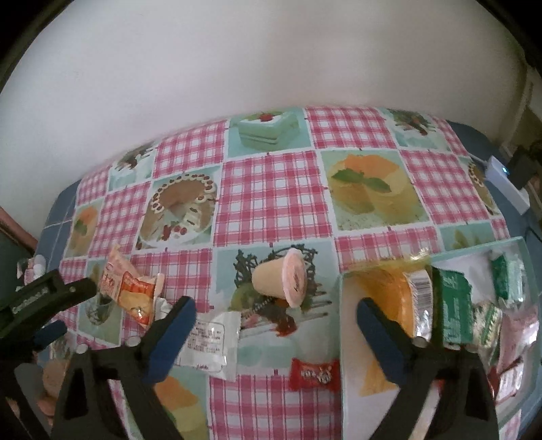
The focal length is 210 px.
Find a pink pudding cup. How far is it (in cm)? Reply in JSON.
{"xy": [281, 283], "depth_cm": 14.8}
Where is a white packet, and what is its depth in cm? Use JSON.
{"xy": [210, 342], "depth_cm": 15.6}
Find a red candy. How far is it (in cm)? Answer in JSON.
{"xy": [313, 372], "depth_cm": 14.1}
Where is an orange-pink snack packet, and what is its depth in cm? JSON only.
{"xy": [132, 288], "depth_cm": 17.0}
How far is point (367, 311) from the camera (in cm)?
9.4
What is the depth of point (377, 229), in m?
0.196
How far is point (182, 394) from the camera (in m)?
0.145
